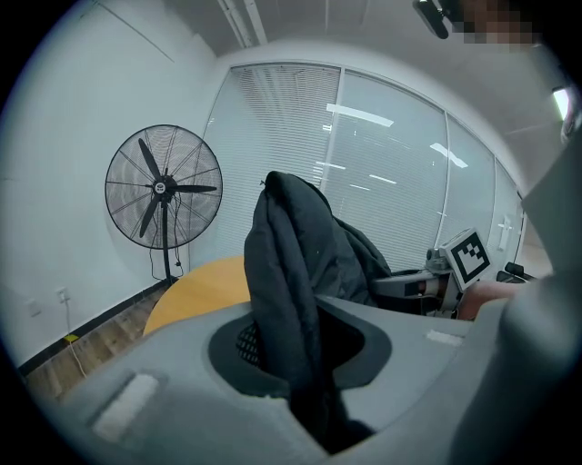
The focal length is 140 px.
shallower of the backpack at (291, 291) and the point at (223, 221) ... backpack at (291, 291)
more remote of the point at (291, 161) and the point at (221, 242) ... point at (221, 242)
further back: the point at (222, 167) or the point at (201, 167) ... point at (222, 167)
range the point at (291, 161) to the backpack at (291, 291) (centimeters) ... 97.9
the point at (205, 136) distance to camera (centimeters) ... 93.3
true distance the point at (223, 221) to the point at (406, 240) (centimeters) ... 146.7
